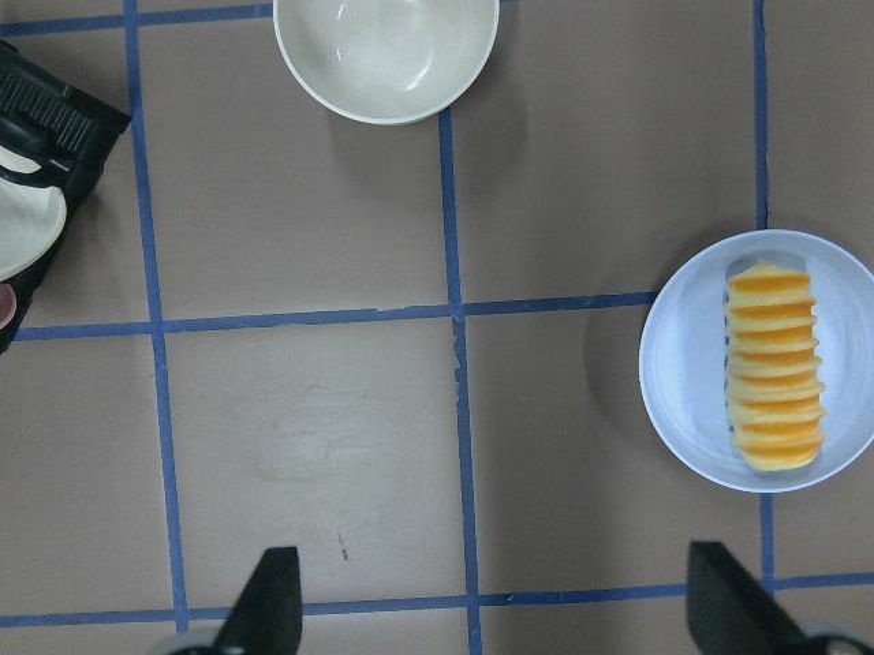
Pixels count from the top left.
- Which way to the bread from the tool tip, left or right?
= right
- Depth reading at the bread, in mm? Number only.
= 459
